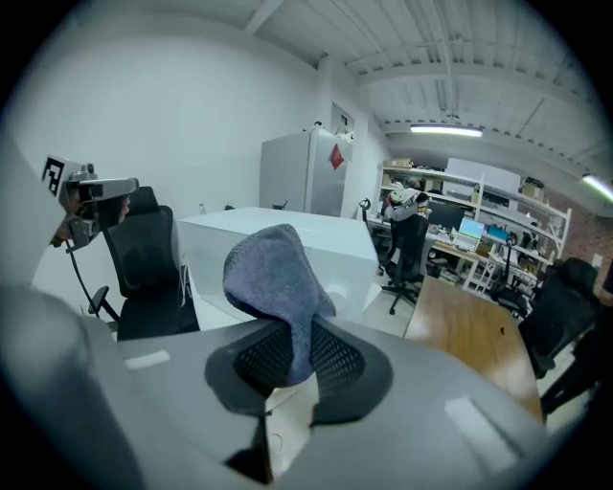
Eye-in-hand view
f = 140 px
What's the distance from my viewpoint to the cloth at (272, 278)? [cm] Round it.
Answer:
About 9 cm from the camera.
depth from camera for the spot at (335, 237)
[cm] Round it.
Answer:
Roughly 26 cm.
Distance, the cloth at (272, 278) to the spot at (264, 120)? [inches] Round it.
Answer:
Roughly 60 in.
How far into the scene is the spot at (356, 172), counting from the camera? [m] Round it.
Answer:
Depth: 1.84 m.
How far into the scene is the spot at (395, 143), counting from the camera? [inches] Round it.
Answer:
About 106 in from the camera.
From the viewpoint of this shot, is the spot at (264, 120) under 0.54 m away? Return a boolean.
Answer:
False
